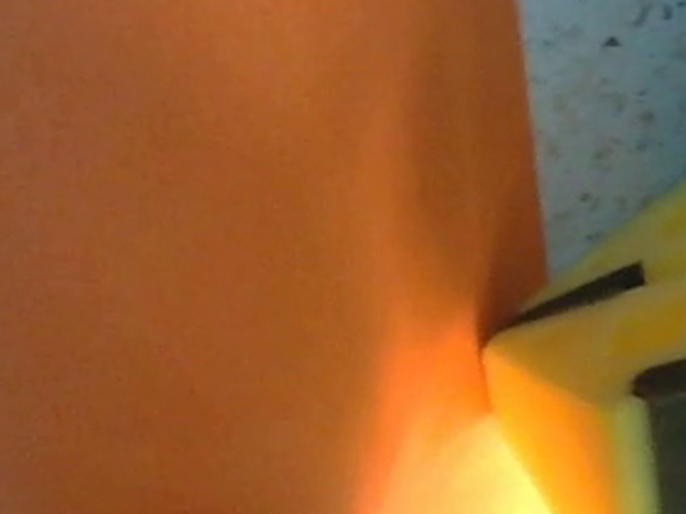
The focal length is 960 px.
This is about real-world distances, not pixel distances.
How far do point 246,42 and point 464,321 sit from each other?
4.5 cm

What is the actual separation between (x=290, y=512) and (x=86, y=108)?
0.178ft

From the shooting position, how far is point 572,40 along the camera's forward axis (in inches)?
4.64

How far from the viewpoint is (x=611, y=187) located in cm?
12.7

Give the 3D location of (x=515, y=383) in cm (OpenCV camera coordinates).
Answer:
(2.1, 1.5, 11.2)

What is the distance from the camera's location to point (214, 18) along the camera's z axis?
9.9 cm

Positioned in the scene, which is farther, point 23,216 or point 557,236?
point 557,236

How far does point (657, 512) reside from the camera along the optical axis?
0.089m

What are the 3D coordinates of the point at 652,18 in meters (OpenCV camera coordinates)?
(0.041, -0.031, 0.122)

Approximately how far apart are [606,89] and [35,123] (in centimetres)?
6.9

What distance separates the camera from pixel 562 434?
0.101 m

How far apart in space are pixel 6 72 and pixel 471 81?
0.164ft

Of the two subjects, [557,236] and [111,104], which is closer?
[111,104]

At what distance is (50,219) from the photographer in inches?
3.87

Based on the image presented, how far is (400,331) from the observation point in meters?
0.119

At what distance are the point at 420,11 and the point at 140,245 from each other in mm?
40

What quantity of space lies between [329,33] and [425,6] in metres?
0.012

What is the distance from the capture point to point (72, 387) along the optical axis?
0.104 metres

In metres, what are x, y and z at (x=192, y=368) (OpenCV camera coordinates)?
(-0.016, 0.012, 0.108)

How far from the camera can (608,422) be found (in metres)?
0.088

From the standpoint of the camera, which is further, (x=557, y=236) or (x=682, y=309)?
(x=557, y=236)
